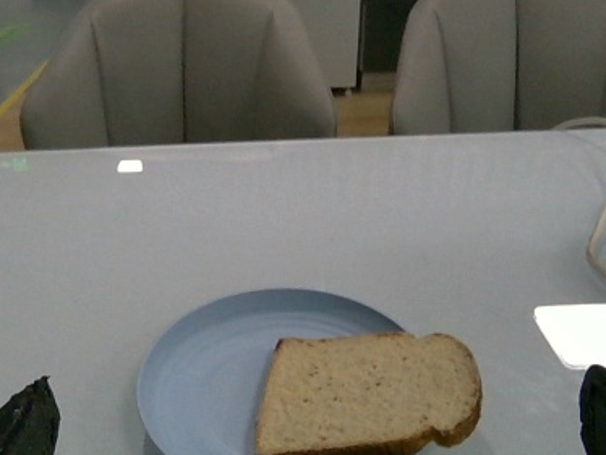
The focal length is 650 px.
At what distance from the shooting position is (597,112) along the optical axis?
3.472ft

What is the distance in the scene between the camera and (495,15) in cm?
105.2

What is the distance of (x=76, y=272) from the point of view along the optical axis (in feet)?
1.906

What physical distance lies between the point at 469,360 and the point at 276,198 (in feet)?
1.152

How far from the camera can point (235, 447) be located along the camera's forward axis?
0.405m

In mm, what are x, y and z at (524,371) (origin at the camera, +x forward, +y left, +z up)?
(481, -159, -104)

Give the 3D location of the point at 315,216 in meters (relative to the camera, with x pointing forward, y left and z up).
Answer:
(0.690, -0.012, 0.012)

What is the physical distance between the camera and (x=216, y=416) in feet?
1.399

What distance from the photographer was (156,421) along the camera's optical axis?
0.410 metres

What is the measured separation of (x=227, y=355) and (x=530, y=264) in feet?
0.975

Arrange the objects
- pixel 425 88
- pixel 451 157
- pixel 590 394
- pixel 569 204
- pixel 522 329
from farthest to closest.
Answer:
pixel 425 88 → pixel 451 157 → pixel 569 204 → pixel 522 329 → pixel 590 394

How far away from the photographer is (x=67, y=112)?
3.118ft

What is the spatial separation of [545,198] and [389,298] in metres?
0.269

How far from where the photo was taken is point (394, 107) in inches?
38.28

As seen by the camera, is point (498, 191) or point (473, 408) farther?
point (498, 191)

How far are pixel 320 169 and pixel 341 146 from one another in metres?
0.078

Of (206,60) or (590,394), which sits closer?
(590,394)

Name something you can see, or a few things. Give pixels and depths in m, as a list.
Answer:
- pale-blue plate [203, 384]: 0.454 m
- bread [363, 399]: 0.406 m
